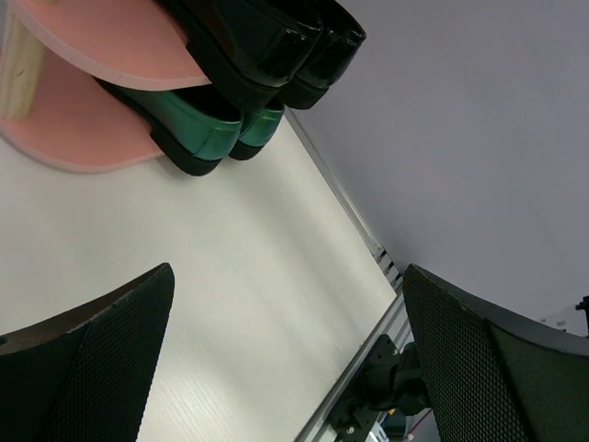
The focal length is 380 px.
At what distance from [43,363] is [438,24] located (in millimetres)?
707

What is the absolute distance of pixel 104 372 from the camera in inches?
3.67

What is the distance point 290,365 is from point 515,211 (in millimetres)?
478

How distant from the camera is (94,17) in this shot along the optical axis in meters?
0.31

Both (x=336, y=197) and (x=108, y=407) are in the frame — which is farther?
(x=336, y=197)

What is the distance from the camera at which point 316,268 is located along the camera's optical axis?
2.073ft

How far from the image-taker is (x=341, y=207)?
0.74 meters

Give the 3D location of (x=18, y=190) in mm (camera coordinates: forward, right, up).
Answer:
(396, -294, 33)

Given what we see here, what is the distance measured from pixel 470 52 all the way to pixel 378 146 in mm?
228

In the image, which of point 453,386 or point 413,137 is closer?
point 453,386

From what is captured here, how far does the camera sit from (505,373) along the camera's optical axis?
79mm

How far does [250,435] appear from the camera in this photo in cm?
45.4

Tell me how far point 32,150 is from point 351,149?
567mm

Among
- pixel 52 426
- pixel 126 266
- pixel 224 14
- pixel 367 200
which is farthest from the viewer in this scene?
pixel 367 200

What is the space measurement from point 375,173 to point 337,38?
1.465 ft

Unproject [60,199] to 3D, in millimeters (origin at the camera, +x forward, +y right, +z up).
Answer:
(419, -263, 24)

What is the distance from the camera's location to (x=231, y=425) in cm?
44.4

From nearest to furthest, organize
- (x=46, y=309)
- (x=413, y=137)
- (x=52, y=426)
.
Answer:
(x=52, y=426) < (x=46, y=309) < (x=413, y=137)

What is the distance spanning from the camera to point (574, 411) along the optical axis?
61 mm

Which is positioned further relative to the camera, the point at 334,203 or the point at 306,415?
the point at 334,203

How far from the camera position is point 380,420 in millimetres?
595

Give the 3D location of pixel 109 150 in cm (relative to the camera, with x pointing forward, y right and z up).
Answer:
(45.3, -22.4, 8.6)

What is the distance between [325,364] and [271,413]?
0.12 metres
